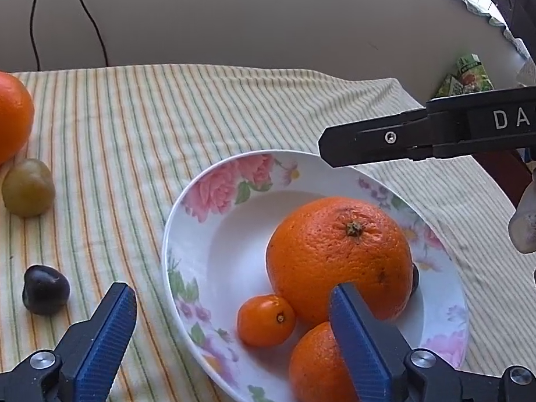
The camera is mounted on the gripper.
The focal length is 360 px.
<question>If one person said the dark plum at pixel [45, 289] is left of the small kumquat at pixel [265, 319] and another said the small kumquat at pixel [265, 319] is left of the dark plum at pixel [45, 289], which claim would be wrong, the second claim or the first claim?</question>
<answer>the second claim</answer>
<question>If the camera focused exactly on the green plum at pixel [28, 188], would the mandarin at pixel [322, 376] be blurred because it lies behind the focus or in front of the focus?</question>
<answer>in front of the focus</answer>
<question>If I push the dark plum at pixel [45, 289] from its right side, will it move toward the centre or away from the centre of the photo?</question>
<answer>away from the centre</answer>
<question>Would a rightward swipe starting at the mandarin at pixel [322, 376], as seen by the camera, head toward the green plum at pixel [28, 188]?</question>
<answer>no</answer>
<question>If a robot asked for the item further left, in the camera's view, chose wrongly, which did it take, the green plum at pixel [28, 188] or the mandarin at pixel [322, 376]?</question>
<answer>the mandarin</answer>
